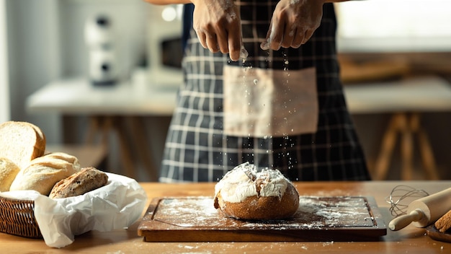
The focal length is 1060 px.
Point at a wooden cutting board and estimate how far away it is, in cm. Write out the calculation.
Location: (293, 229)
Opposite edges: (140, 224), (382, 220)
Size in pixels = sqrt((382 - 140)**2 + (224 - 220)**2) = 242 px
Actual size ~ 40.8 cm
Distance = focal length * actual size / size in pixels = 1060 * 40.8 / 242 = 178.7 cm
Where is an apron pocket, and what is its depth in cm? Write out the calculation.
Location: (269, 102)
Opposite edges: (223, 100), (317, 103)
Size in pixels = sqrt((317 - 223)**2 + (103 - 100)**2) = 94 px
Actual size ~ 19.9 cm
Distance = focal length * actual size / size in pixels = 1060 * 19.9 / 94 = 224.4 cm
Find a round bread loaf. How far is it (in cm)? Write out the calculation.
Location: (256, 194)
Opposite edges: (215, 189), (298, 199)
Size in pixels = sqrt((298 - 215)**2 + (199 - 189)**2) = 84 px
Actual size ~ 14.3 cm
Distance = focal length * actual size / size in pixels = 1060 * 14.3 / 84 = 180.5 cm
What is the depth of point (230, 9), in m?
1.836
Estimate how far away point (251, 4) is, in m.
2.250
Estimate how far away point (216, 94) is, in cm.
229.9
